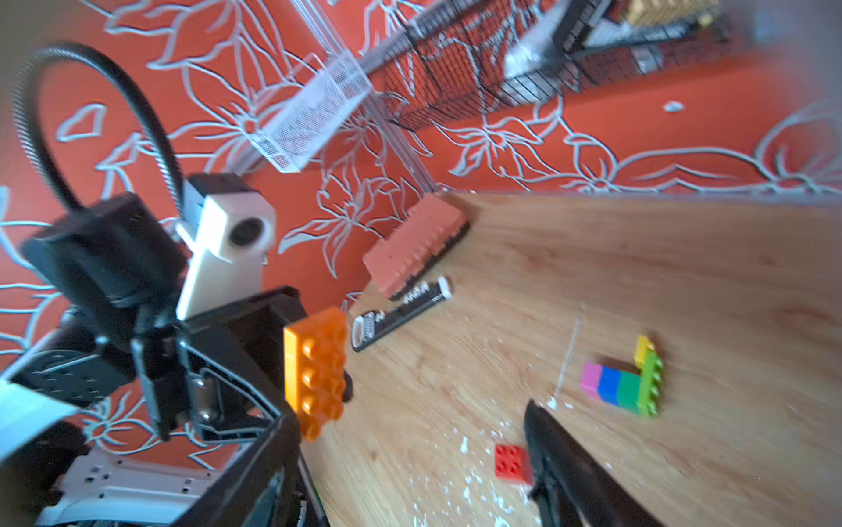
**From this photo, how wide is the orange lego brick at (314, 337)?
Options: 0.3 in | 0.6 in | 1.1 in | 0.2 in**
1.1 in

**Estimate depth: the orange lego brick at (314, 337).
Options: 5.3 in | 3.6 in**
5.3 in

